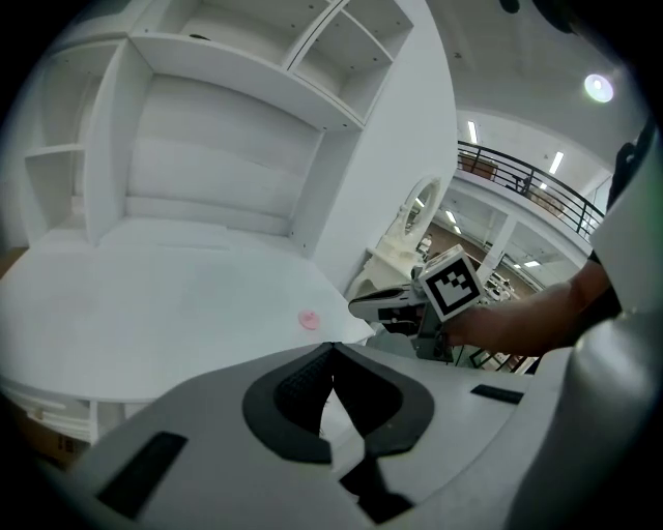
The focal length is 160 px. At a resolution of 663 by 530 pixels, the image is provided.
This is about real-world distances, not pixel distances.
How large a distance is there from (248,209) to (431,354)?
0.724 meters

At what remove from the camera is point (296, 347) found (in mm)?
266

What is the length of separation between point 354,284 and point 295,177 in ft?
3.215

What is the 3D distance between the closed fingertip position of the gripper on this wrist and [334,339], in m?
0.234

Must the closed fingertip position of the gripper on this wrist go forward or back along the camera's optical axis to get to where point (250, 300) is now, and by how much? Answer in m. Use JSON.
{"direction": "forward", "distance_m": 0.204}

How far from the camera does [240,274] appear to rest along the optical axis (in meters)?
0.368

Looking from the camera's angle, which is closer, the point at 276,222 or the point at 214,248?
the point at 214,248

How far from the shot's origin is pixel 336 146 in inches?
19.73

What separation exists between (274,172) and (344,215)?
0.473 meters

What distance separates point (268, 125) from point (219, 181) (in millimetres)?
276

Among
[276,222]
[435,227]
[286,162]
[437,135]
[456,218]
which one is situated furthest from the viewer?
[435,227]

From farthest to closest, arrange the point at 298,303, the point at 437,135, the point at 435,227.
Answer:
the point at 435,227 > the point at 437,135 > the point at 298,303

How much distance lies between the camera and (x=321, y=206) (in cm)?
56.1

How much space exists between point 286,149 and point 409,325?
2.307 feet

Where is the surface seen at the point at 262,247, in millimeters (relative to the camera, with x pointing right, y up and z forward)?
(-244, 66, 538)

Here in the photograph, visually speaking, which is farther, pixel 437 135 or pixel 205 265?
pixel 437 135

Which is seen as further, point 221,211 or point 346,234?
point 346,234

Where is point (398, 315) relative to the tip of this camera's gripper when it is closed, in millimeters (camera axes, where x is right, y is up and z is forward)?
(91, -18, 102)

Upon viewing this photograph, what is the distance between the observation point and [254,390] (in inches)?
1.89

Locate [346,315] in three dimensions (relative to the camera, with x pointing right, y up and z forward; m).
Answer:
(0.044, -0.132, 0.408)

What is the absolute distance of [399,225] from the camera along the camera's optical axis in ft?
4.104

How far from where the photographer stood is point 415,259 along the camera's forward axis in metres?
1.620

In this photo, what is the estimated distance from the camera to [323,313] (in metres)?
0.380

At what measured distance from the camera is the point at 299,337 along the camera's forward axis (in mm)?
287

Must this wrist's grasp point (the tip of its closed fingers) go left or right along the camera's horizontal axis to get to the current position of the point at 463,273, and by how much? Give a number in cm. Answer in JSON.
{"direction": "right", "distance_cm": 14.5}

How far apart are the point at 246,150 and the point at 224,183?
146mm

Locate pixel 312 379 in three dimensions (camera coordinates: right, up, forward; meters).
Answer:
(-0.010, -0.061, 0.074)
